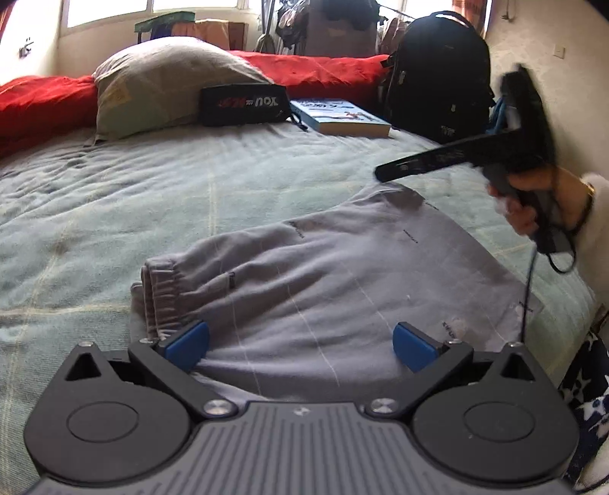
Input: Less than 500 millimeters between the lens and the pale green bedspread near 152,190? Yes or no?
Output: yes
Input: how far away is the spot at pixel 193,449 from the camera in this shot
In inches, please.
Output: That's 1.8 inches.
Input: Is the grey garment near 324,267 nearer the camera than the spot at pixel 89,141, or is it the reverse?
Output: That would be the grey garment near 324,267.
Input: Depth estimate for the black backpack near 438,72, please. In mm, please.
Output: 618 millimeters.
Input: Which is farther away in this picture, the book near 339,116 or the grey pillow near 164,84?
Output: the book
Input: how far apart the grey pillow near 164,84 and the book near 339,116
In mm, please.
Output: I'd say 404 millimeters.
